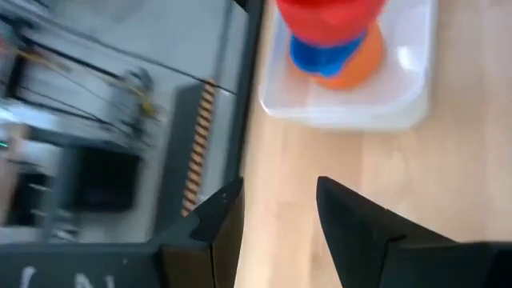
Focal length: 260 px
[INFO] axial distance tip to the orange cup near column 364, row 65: 159 millimetres
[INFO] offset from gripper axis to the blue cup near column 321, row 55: Right by 48 millimetres / up by 53 millimetres
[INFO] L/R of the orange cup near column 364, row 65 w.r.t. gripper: Right
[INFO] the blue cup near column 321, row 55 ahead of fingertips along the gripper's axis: 157 millimetres
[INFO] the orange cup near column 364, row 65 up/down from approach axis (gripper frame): Up by 45 millimetres
